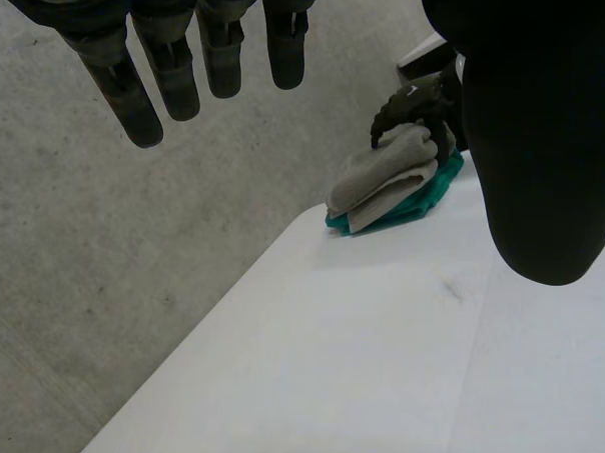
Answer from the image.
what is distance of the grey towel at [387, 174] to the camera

Looks like 59.2cm.

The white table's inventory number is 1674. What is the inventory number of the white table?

The white table's inventory number is 1674.

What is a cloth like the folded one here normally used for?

It is normally used for wiping or drying things.

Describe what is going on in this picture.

The view looks down past dark robot fingers at a white surface and a grey floor. Near the edge of the white surface, another dark robotic hand is at a folded grey cloth, with a teal cloth under it.

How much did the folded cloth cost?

The photo can't tell.

